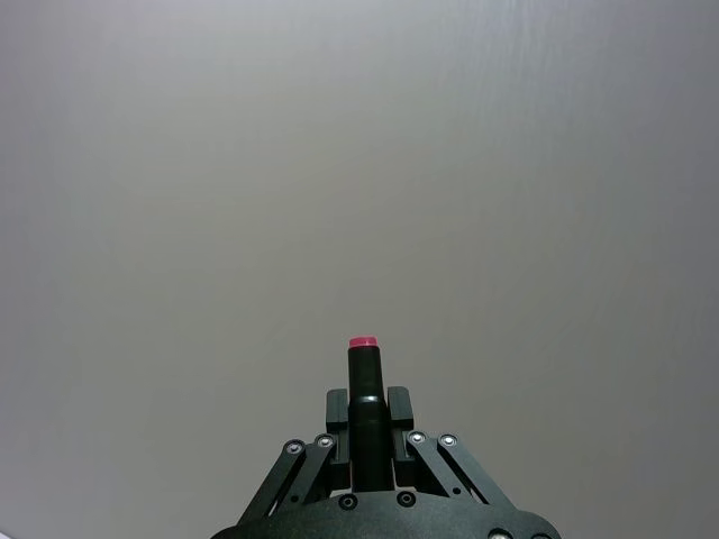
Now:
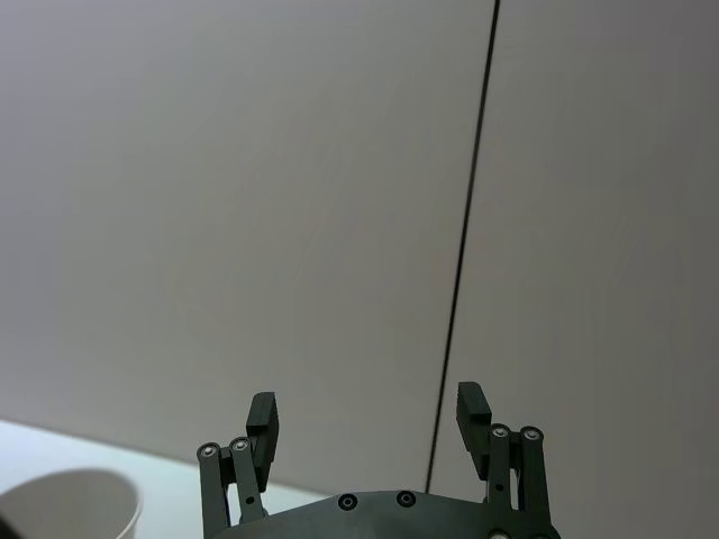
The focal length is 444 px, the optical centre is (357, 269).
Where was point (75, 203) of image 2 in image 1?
[248, 357]
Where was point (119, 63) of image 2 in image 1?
[327, 213]
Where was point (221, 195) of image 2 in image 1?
[431, 375]
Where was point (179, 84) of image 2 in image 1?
[394, 241]
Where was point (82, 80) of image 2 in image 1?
[282, 227]
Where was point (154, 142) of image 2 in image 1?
[354, 301]
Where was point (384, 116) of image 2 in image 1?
[679, 304]
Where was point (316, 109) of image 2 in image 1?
[575, 286]
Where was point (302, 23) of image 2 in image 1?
[565, 185]
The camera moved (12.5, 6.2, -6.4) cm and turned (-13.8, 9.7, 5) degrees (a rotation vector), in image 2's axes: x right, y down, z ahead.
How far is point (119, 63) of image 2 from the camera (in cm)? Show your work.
Match in image 1: (327, 213)
Lens distortion: small
With the camera's turn undone = (327, 213) rotated by (13.8, -9.7, -5) degrees = (235, 102)
Disparity in x = 235 − 119 = 116 px
Pixels from centre = 235 − 357 = -122 px
Depth = (focal length × move right − pixels from centre × move ahead) ÷ disparity = (444 × 12.5 − (-122) × (-6.4)) ÷ 116 = (5550 − 780.8) ÷ 116 = 4769.2 ÷ 116 = 41.1 cm
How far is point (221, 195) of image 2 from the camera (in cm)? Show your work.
Match in image 1: (431, 375)
Lens distortion: small
With the camera's turn undone = (431, 375) rotated by (13.8, -9.7, -5) degrees = (358, 262)
Disparity in x = 358 − 221 = 137 px
Pixels from centre = 358 − 357 = 1 px
Depth = (focal length × move right − pixels from centre × move ahead) ÷ disparity = (444 × 12.5 − 1 × (-6.4)) ÷ 137 = (5550 − (-6.4)) ÷ 137 = 5556.4 ÷ 137 = 40.6 cm
